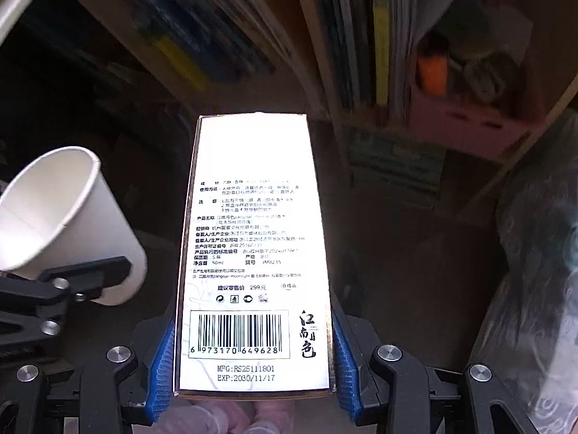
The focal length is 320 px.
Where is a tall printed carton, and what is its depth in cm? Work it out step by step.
Pixel: (255, 250)
Edge pixels: (180, 259), (325, 253)
Size in pixels = sqrt((325 - 180)^2 + (259 - 253)^2) = 145 px
Physical size: about 4.5 cm
Distance from the camera = focal length * physical size / size in pixels = 320 * 4.5 / 145 = 9.9 cm
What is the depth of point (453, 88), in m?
0.311
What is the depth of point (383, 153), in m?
0.548
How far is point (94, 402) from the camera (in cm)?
5.5
